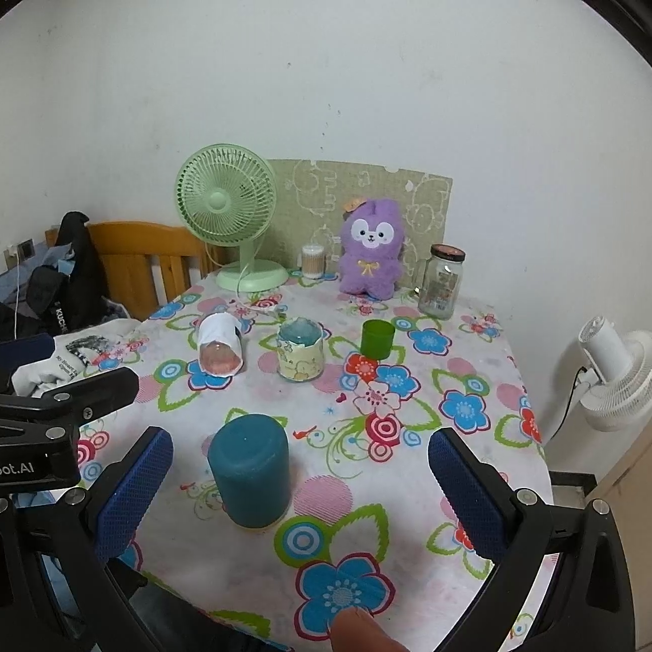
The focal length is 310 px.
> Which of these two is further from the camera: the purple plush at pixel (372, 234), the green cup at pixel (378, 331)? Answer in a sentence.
Depth comparison of the purple plush at pixel (372, 234) and the green cup at pixel (378, 331): the farther is the purple plush.
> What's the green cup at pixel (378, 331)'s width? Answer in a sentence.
The green cup at pixel (378, 331) is approximately 48 mm in width.
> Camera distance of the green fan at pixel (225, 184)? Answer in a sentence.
Seen from the camera, the green fan at pixel (225, 184) lies at a depth of 509 mm.
